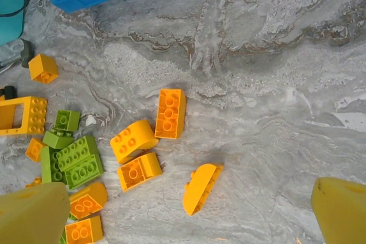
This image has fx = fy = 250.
<question>Could you estimate how far the orange half-round brick at (202,187) is from the camera, in millimetres? Roughly is fine.</question>
<answer>278 millimeters</answer>
<question>The orange half-round brick at (202,187): how long, in millimetres? Roughly is fine.</question>
<answer>62 millimeters</answer>
